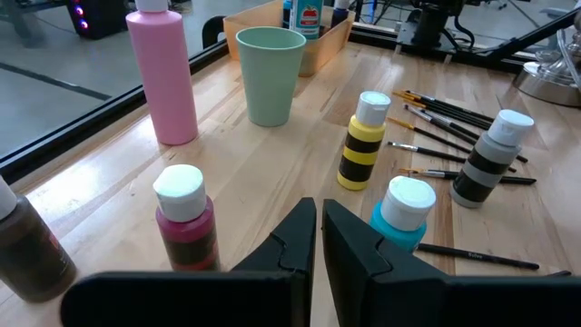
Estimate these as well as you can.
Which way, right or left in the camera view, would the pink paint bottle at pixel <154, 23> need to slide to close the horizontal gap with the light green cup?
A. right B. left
A. right
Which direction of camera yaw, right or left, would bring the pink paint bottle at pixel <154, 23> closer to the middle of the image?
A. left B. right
A. left
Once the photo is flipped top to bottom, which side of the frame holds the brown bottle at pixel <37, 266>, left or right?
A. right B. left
B. left
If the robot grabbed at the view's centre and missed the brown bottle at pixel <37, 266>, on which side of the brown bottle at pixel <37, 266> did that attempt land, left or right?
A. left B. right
B. right
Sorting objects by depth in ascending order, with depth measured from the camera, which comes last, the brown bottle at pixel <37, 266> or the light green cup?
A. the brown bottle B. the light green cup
B. the light green cup
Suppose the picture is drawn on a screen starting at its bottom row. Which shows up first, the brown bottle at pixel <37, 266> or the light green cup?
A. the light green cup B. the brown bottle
B. the brown bottle
